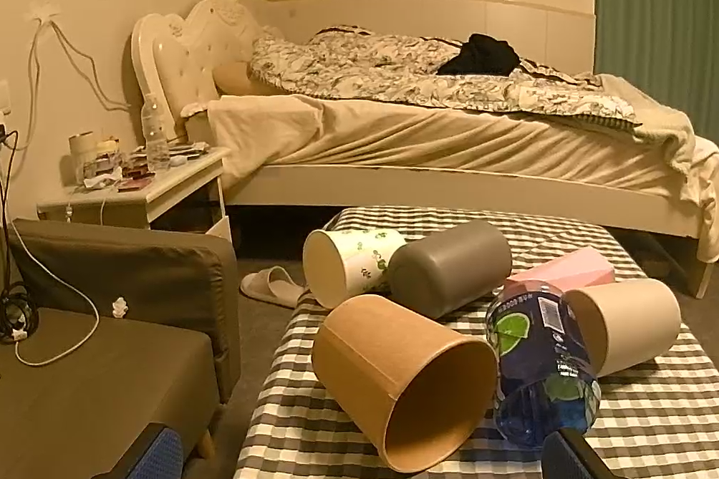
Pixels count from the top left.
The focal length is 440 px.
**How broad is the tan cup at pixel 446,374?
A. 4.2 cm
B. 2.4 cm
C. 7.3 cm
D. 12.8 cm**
C

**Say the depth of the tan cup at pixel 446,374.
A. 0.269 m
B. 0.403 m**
A

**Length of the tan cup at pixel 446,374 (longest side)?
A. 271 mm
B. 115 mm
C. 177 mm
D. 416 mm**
B

